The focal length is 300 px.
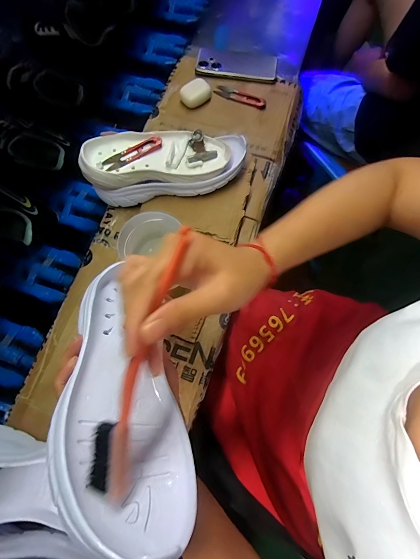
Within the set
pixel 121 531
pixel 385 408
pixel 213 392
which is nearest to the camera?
pixel 121 531

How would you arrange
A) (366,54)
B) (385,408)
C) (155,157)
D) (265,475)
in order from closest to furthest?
(385,408) < (265,475) < (155,157) < (366,54)

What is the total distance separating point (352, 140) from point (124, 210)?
0.593 meters

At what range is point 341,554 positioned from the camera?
209mm

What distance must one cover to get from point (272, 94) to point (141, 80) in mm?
286

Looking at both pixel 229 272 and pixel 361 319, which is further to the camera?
pixel 361 319

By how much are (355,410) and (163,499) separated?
16.5cm

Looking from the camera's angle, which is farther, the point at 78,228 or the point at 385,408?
the point at 78,228

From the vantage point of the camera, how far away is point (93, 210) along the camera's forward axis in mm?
547

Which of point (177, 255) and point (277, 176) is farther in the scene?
point (277, 176)

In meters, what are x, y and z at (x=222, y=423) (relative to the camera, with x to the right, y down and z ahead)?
(0.019, 0.232, 0.496)

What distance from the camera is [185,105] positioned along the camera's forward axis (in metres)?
0.573

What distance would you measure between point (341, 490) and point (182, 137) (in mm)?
491

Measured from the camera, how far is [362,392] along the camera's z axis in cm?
26.1

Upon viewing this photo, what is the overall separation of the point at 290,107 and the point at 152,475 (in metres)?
0.635

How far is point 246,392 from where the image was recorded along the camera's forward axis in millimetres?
472

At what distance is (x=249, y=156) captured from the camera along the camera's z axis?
1.743 ft

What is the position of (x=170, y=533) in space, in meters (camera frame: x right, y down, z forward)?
(-0.024, 0.150, 0.182)

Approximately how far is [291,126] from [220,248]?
1.598ft

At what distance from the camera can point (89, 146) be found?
45.0cm

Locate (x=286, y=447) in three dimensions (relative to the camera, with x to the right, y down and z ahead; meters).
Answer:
(0.104, 0.231, 0.423)

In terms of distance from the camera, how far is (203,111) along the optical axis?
22.63 inches

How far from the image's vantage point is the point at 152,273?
0.193 meters
